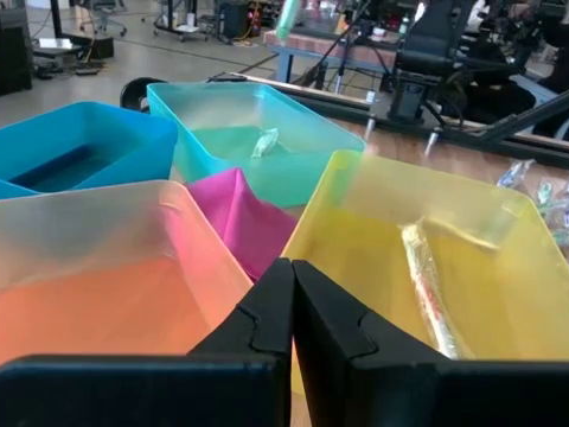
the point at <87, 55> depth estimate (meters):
3.702
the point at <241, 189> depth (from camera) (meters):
0.351
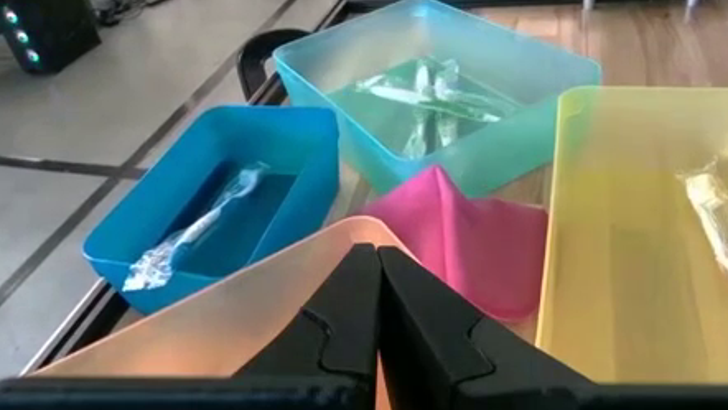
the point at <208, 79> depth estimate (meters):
2.734
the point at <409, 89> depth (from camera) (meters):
0.521
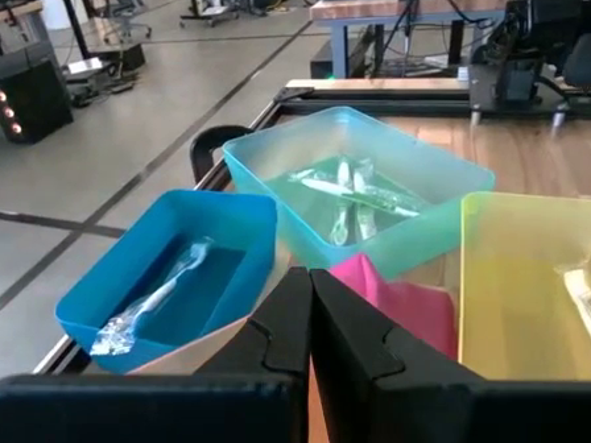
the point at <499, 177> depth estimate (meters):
0.524
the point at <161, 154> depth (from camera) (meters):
2.734
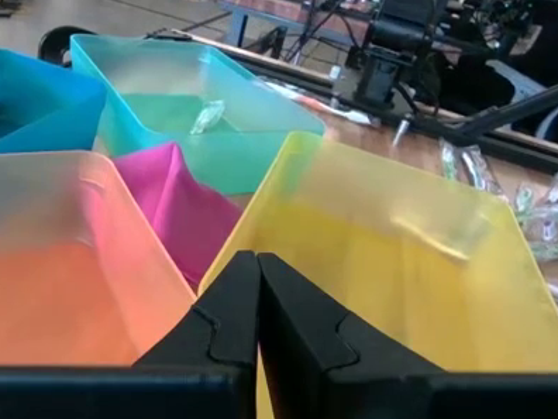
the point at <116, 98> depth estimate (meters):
0.420
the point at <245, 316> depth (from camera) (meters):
0.073
